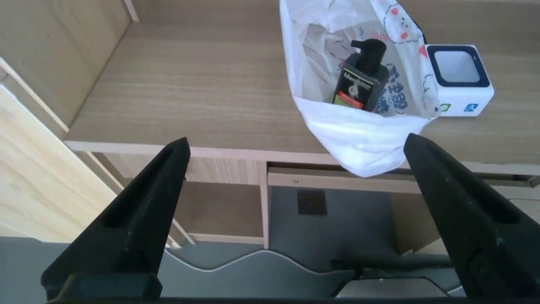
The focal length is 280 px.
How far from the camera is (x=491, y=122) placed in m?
0.473

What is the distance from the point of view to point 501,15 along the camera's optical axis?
66.1cm

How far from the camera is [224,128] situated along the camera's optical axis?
44.3cm

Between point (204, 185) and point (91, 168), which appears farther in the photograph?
point (204, 185)

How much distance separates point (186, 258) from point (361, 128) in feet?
2.887

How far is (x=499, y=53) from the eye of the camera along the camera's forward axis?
1.894ft

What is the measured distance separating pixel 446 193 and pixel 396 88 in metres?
0.411

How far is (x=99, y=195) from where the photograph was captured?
0.605m

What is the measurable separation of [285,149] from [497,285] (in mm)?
357

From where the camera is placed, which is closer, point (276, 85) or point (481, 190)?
point (481, 190)

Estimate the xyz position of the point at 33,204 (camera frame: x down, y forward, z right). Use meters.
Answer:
(0.116, 0.677, -0.576)

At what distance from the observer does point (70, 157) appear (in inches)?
18.76

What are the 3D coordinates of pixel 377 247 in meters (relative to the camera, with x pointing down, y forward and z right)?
(0.341, 1.046, 0.409)

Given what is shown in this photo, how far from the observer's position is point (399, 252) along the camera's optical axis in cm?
102.3

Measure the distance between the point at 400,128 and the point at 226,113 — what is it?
0.264 meters

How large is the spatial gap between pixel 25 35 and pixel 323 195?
1.015m

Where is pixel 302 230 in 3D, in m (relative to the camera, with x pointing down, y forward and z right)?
(0.285, 1.078, 0.130)

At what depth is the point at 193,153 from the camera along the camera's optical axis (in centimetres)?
43.4

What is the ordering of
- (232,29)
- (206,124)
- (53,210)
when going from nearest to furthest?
1. (206,124)
2. (232,29)
3. (53,210)

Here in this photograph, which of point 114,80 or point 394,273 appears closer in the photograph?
point 114,80

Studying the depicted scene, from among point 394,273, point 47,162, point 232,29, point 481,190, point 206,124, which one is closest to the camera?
point 481,190

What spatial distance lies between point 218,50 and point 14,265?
1122 millimetres

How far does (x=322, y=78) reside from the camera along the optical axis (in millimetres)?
500
